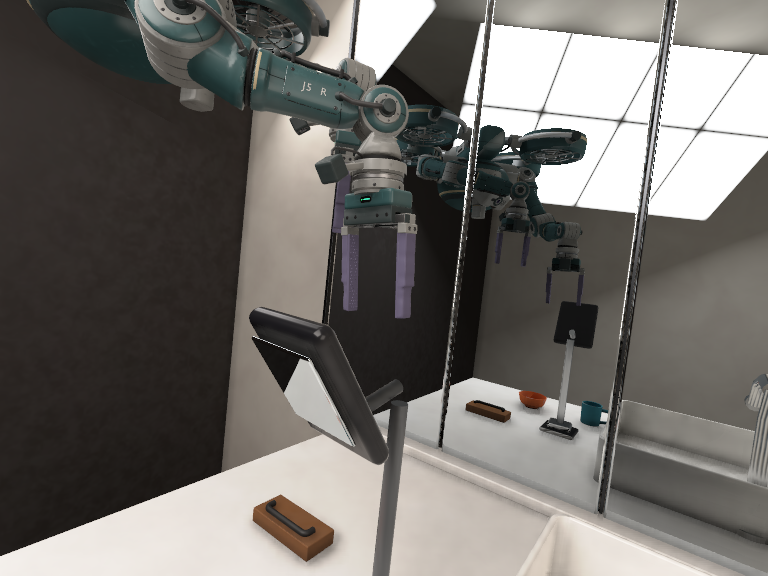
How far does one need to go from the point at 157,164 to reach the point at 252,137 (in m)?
0.423

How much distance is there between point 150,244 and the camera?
1.447 metres

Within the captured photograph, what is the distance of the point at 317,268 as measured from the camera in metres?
1.455

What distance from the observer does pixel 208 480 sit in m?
0.806

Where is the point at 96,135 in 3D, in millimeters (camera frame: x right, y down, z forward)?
(-922, -489, 1281)

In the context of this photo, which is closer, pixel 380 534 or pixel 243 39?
pixel 243 39

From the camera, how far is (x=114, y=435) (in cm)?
142.5

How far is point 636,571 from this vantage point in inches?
22.28

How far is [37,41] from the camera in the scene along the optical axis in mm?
1144

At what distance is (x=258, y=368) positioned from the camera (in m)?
1.650

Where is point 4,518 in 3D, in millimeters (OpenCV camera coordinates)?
(-1149, 698, 1209)

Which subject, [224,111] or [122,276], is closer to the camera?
[122,276]

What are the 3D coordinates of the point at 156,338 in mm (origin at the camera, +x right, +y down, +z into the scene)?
(-856, 190, 1502)

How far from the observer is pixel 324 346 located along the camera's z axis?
1.055 feet

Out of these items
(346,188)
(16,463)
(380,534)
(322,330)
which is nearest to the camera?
(322,330)

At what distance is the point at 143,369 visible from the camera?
1.478 metres

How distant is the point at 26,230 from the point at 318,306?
0.890 meters

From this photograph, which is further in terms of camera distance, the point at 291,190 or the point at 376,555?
the point at 291,190

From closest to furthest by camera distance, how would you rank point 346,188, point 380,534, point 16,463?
1. point 380,534
2. point 346,188
3. point 16,463

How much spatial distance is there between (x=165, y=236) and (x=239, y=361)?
0.596 m

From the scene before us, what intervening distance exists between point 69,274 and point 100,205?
0.242 m

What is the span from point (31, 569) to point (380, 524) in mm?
494

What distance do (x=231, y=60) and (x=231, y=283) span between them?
1.428 m
